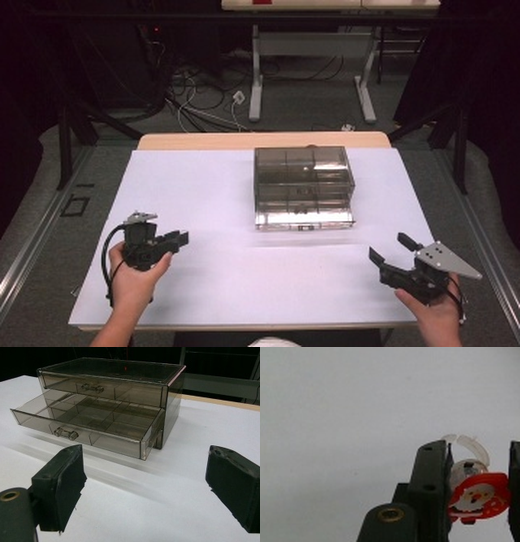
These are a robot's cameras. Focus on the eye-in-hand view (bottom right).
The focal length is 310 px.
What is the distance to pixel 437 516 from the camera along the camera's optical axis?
0.080 meters

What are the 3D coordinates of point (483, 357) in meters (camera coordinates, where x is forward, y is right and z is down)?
(0.258, 0.078, -0.074)

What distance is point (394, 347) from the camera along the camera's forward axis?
0.811 ft

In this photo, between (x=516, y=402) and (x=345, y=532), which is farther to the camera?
(x=516, y=402)

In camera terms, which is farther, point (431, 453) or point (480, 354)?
point (480, 354)

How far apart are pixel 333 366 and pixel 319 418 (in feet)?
0.142

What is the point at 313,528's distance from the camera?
17.2 centimetres

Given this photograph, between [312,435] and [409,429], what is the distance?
0.059 meters

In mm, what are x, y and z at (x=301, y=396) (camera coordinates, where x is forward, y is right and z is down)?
(211, -53, -29)

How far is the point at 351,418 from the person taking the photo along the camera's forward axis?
209 millimetres

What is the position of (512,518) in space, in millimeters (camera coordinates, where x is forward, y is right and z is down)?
(97, 40, 25)

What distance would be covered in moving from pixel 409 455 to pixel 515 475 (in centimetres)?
10.9

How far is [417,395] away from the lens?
0.227 m

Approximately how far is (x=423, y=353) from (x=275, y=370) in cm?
10.4

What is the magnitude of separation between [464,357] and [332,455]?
136 mm

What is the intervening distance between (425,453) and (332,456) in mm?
102

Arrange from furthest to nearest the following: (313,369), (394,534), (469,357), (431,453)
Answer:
(469,357) → (313,369) → (431,453) → (394,534)

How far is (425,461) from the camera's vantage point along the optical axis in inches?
3.80

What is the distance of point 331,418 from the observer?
20.7cm

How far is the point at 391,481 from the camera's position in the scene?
19.0 centimetres

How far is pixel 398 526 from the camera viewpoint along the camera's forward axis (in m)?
0.069

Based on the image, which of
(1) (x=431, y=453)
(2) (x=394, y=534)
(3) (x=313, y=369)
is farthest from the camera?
(3) (x=313, y=369)

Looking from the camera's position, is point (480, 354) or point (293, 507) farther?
point (480, 354)
